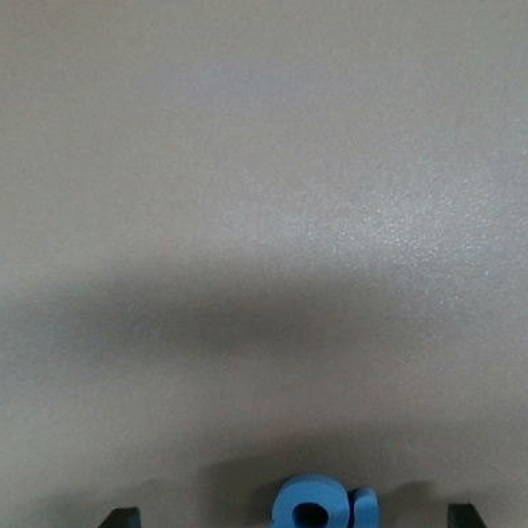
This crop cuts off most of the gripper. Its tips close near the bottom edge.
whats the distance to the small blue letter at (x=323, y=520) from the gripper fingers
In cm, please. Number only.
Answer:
0.9
